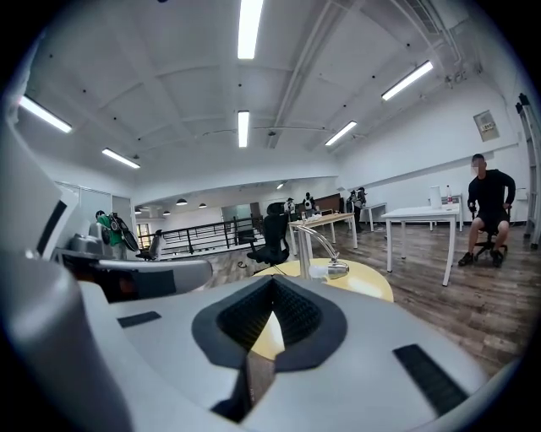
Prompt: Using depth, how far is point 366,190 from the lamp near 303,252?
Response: 4.74 metres

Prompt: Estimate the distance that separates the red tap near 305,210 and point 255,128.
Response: can't see any red tap

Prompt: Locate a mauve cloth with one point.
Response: not in this picture

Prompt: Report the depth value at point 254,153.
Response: 4.17 metres

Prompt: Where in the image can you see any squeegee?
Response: not in view

